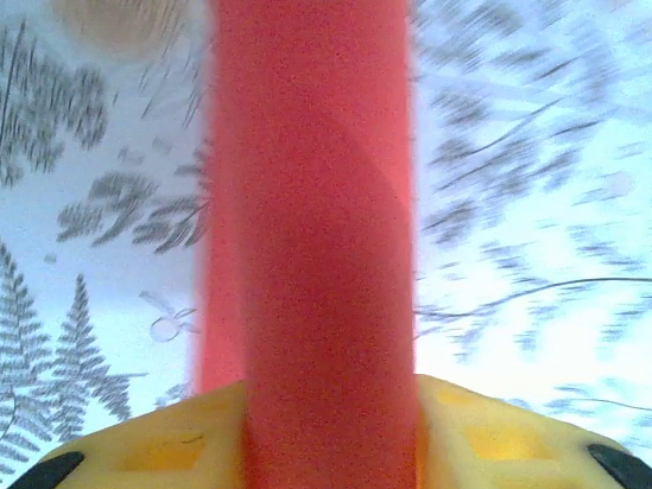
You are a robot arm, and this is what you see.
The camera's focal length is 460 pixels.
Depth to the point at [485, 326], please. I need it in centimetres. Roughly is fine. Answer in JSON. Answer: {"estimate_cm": 16}
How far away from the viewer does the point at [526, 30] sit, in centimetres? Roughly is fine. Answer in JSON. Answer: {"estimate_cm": 15}
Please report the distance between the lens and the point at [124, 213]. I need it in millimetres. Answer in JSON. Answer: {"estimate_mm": 143}
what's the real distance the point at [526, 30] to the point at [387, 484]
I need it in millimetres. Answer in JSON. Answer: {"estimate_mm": 146}
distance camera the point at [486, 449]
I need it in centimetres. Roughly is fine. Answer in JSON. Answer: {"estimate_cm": 7}
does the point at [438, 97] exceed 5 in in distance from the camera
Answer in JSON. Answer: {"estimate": true}
